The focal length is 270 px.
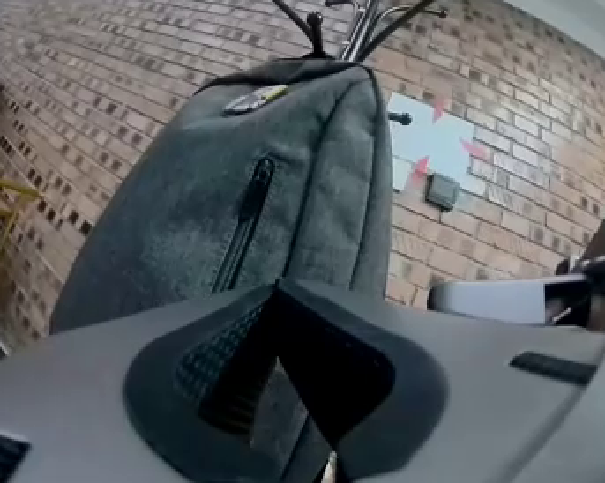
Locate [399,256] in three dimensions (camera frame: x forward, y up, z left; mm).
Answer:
(743, -48, -265)

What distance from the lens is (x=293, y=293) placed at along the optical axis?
10.5cm

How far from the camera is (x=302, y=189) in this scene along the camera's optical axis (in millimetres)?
182

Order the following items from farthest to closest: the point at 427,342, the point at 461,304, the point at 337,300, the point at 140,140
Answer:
the point at 140,140 > the point at 461,304 > the point at 337,300 > the point at 427,342

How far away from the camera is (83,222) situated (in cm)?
78.4

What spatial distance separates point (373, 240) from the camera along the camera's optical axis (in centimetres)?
18.3

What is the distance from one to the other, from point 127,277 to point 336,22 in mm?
1081

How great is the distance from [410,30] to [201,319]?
3.774ft

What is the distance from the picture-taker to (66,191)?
78.9 centimetres

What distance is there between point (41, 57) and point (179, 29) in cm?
94.1

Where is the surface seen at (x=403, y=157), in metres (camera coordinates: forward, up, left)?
(0.752, 0.236, -0.306)

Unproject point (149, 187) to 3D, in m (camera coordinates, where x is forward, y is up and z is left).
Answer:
(0.193, 0.038, 0.125)

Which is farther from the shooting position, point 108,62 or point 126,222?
point 108,62

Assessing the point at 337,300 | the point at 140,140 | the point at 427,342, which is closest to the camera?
the point at 427,342

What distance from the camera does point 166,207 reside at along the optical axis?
0.182m

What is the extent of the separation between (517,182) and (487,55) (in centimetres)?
50.7

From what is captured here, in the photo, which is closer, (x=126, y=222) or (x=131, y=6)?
(x=126, y=222)

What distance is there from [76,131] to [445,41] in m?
1.535

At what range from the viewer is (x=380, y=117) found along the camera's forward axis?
0.645 ft

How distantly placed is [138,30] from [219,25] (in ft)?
1.391

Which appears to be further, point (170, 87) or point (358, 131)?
point (170, 87)

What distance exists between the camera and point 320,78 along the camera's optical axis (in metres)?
0.222

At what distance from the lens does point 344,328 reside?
0.274 ft
